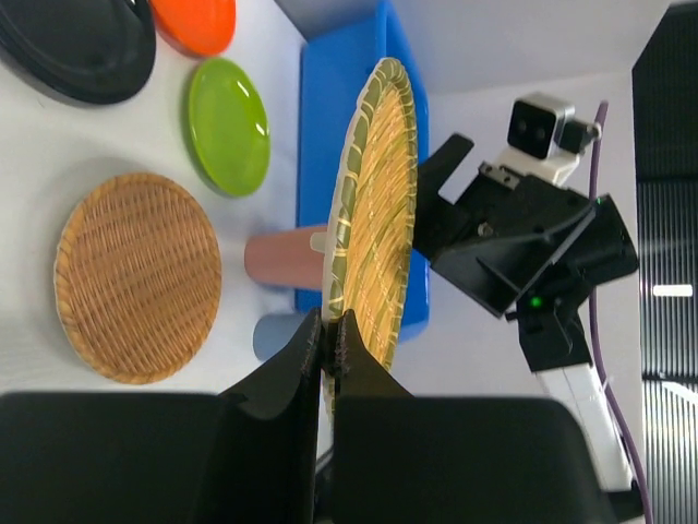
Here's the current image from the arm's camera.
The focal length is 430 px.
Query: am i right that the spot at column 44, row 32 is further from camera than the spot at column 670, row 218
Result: nope
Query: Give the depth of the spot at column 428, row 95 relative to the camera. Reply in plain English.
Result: The distance from the camera to the spot at column 428, row 95 is 95.0cm.
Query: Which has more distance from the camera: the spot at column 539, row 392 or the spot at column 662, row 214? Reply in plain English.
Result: Comparing the spot at column 539, row 392 and the spot at column 662, row 214, the more distant object is the spot at column 662, row 214.
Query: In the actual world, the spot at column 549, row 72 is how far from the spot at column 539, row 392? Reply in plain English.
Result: The real-world distance between the spot at column 549, row 72 and the spot at column 539, row 392 is approximately 64.0cm.
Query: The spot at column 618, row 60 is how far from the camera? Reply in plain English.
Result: The photo places the spot at column 618, row 60 at a depth of 79.7cm.
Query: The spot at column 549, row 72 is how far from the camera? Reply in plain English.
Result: From the lens, the spot at column 549, row 72 is about 84.3cm away.
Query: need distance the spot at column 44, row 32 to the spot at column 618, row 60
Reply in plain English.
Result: The straight-line distance between the spot at column 44, row 32 and the spot at column 618, row 60 is 90.6cm.
